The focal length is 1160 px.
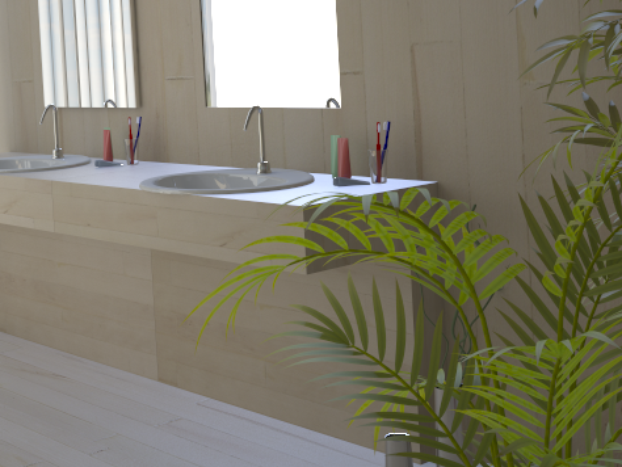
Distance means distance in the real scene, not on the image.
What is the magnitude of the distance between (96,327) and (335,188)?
1555mm

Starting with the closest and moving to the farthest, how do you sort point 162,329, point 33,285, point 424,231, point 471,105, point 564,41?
point 424,231, point 564,41, point 471,105, point 162,329, point 33,285

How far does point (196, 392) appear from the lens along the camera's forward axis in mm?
4092

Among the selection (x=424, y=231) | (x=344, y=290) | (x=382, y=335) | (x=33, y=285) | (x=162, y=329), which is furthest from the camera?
(x=33, y=285)

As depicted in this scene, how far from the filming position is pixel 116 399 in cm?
405

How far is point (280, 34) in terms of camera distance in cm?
373

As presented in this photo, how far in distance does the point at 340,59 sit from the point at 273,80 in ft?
1.03

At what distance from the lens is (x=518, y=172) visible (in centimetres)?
316

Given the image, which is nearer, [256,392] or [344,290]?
[344,290]

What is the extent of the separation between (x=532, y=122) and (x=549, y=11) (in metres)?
0.29

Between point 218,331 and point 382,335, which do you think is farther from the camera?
point 218,331

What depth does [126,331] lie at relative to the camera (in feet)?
14.3

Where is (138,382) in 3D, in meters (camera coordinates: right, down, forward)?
(-0.62, 0.54, 4.25)

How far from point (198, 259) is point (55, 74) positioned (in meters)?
1.20

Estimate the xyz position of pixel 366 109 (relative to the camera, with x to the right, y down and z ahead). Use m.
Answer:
(0.17, -0.37, 3.51)

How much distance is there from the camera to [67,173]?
403 cm

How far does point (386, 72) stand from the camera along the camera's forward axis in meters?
3.43

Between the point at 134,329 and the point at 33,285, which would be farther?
the point at 33,285

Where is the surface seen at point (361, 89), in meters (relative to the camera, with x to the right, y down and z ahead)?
(0.15, -0.43, 3.51)

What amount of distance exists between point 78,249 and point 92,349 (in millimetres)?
388

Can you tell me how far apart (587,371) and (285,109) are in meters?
1.25

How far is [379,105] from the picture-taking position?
11.4 ft

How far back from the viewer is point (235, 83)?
391cm
